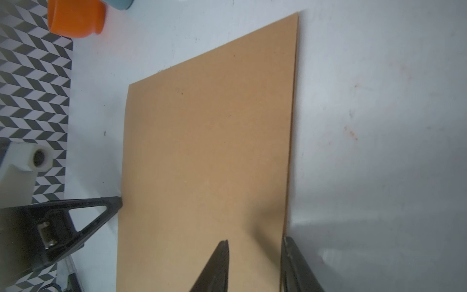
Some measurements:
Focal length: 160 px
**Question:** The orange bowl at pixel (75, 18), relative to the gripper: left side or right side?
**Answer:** Left, judging by the image.

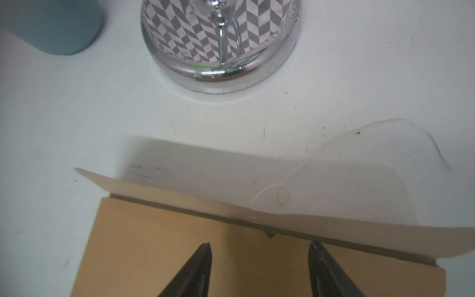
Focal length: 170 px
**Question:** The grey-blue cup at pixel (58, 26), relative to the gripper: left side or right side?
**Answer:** Left, judging by the image.

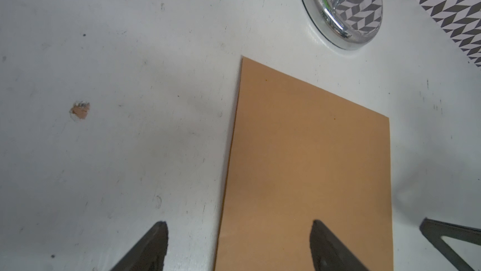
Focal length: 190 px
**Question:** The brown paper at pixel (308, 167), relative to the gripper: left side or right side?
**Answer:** Right, judging by the image.

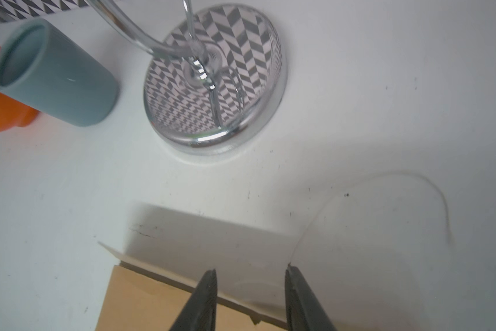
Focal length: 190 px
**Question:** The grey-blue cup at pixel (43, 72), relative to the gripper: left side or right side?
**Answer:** Left, judging by the image.

